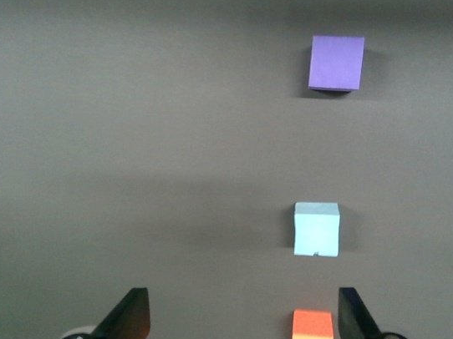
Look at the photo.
Input: width of the purple block at x=337, y=54?
A. 61 mm
B. 42 mm
Output: A.
Input: Distance of the orange block at x=313, y=325 from the lens?
A. 107 mm
B. 180 mm
C. 506 mm
D. 301 mm
Output: C.
Input: I need the width of the blue block at x=317, y=220.
A. 40 mm
B. 28 mm
C. 59 mm
D. 86 mm
Output: C.
Input: how far is the purple block at x=337, y=54 from the blue block at x=317, y=220 in real life
A. 215 mm
B. 114 mm
Output: A.
